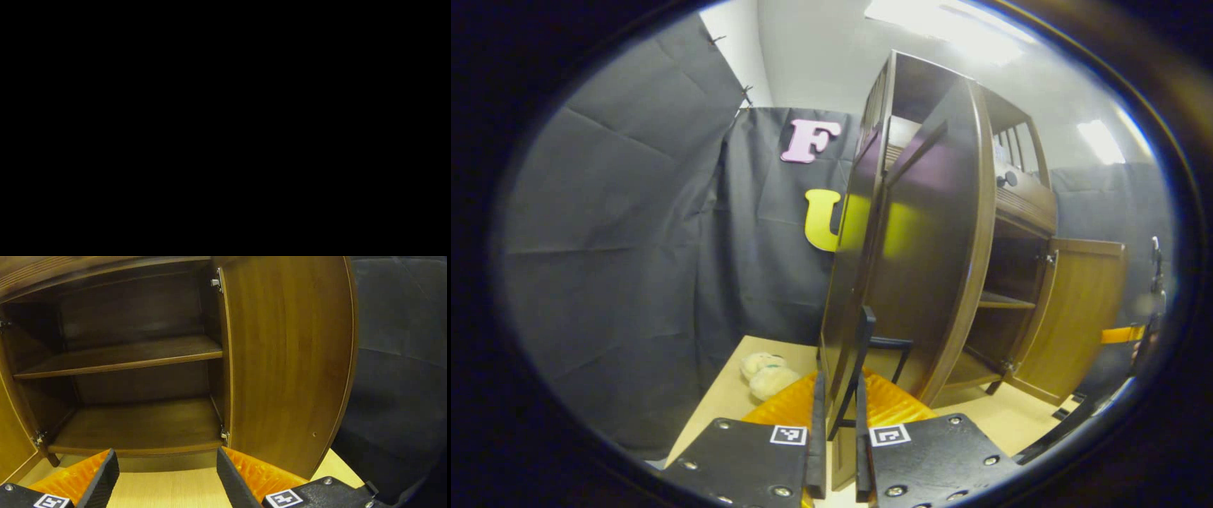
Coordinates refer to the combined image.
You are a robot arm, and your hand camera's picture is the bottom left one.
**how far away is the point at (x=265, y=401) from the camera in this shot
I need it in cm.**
31.4 centimeters.

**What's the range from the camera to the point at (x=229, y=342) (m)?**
0.396 meters.

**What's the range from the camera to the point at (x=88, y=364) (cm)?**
39.3 centimeters.

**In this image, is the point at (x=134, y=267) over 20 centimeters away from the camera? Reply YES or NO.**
YES.

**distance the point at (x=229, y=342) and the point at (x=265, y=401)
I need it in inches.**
6.1 inches.

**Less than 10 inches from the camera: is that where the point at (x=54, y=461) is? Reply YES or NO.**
NO.

